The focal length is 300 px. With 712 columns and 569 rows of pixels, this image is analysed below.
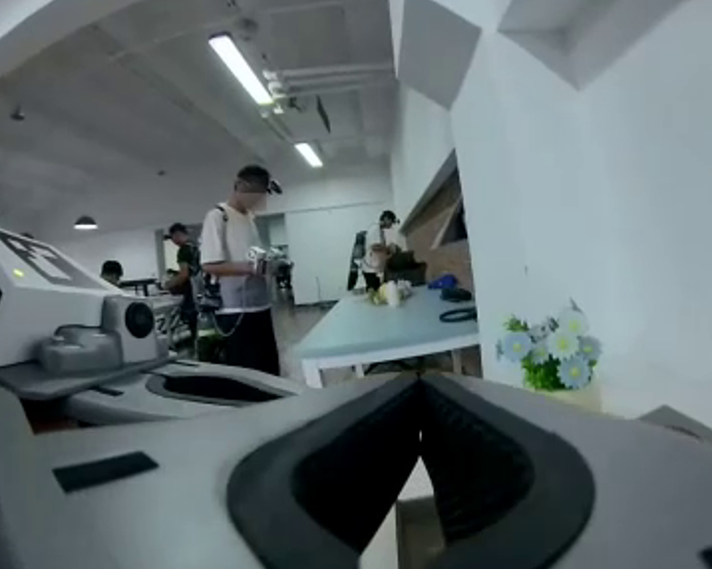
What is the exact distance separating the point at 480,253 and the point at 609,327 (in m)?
0.377

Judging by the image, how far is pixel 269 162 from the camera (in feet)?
16.590

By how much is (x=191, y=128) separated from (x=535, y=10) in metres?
4.959

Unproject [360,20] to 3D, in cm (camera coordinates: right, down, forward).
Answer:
(-6.6, -228.4, 204.0)

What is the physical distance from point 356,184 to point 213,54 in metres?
2.870

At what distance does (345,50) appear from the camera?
8.199ft

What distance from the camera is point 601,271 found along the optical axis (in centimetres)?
46.3

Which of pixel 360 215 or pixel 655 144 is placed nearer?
pixel 655 144

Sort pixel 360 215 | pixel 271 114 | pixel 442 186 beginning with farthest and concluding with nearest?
pixel 360 215 > pixel 271 114 > pixel 442 186

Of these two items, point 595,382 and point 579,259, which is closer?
point 595,382

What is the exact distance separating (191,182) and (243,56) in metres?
3.778

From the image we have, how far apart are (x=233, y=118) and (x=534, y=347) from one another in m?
4.719

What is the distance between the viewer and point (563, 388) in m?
0.320

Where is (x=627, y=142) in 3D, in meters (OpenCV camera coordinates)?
(0.461, -0.231, 0.342)

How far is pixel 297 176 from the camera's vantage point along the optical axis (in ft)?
16.371

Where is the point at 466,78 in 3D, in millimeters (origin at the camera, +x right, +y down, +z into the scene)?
(268, -526, 615)

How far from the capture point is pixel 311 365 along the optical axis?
3.452ft

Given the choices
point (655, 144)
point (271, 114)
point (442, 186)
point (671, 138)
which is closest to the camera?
point (671, 138)

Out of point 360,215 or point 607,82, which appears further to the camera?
point 360,215

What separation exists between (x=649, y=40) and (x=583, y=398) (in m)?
0.546

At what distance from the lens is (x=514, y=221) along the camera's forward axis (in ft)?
1.664

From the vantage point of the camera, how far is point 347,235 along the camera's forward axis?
4954mm

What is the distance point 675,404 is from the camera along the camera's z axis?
0.935ft
